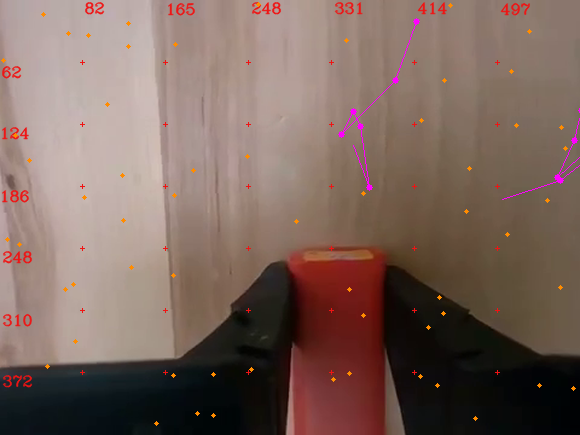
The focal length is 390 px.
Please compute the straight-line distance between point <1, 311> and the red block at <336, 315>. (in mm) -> 98
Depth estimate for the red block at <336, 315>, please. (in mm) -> 95
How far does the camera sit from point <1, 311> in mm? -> 116
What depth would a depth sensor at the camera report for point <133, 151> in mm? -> 108
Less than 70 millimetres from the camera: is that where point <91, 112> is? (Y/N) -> N
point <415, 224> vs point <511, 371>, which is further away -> point <415, 224>
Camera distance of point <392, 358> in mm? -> 94
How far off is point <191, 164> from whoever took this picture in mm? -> 107
